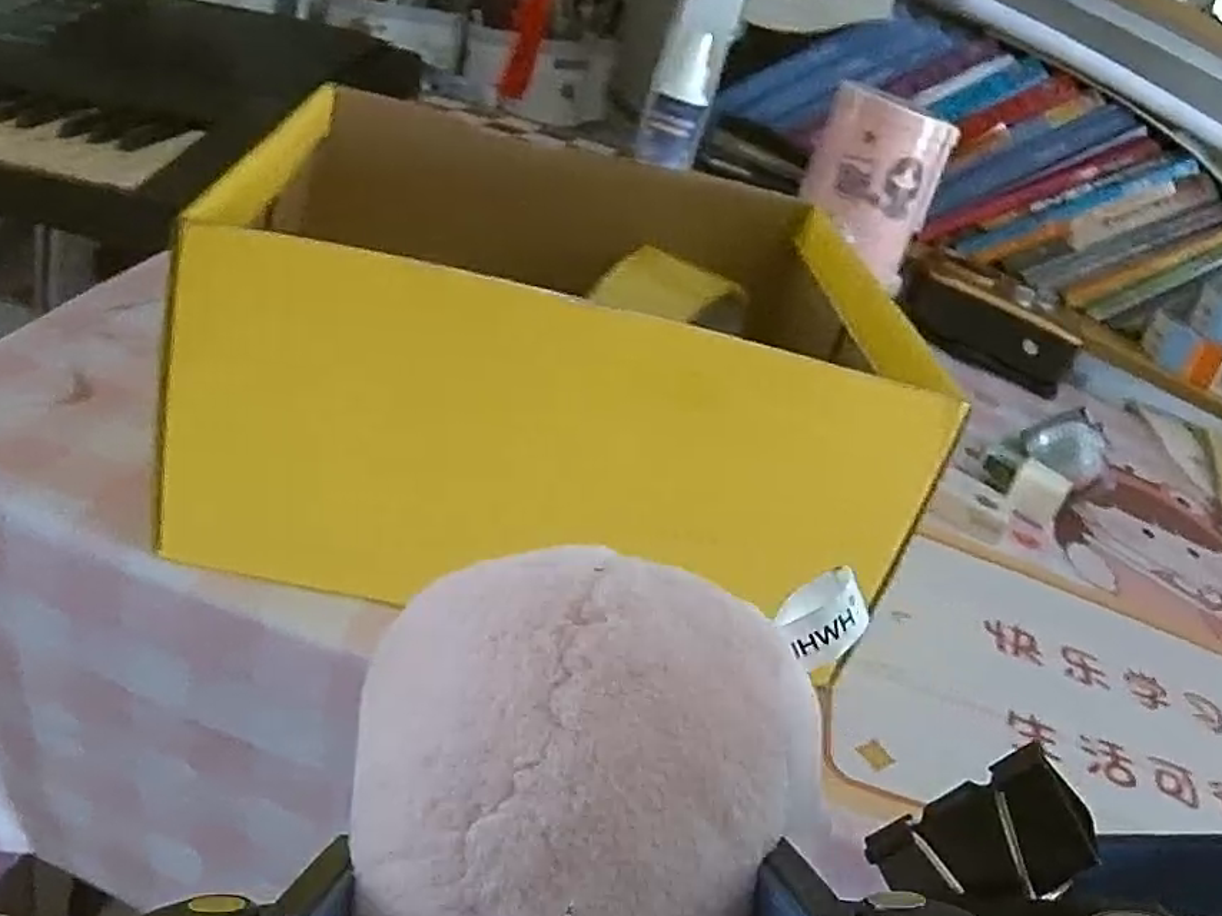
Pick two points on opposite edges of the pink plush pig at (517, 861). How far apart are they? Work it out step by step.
Actual size ≈ 5.0 cm
Edge pixels: (350, 833), (750, 900)
Size in the image = √((750 - 350)² + (900 - 833)²) = 406 px
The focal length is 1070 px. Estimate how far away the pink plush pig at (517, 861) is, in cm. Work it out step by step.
Distance = focal length × actual size / size in the image = 1070 × 5.0 / 406 = 13.2 cm
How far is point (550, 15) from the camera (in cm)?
91.3
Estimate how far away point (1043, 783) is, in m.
0.191
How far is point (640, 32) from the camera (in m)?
0.978
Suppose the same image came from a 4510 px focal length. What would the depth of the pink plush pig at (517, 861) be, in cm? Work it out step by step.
Distance = focal length × actual size / size in the image = 4510 × 5.0 / 406 = 55.5 cm
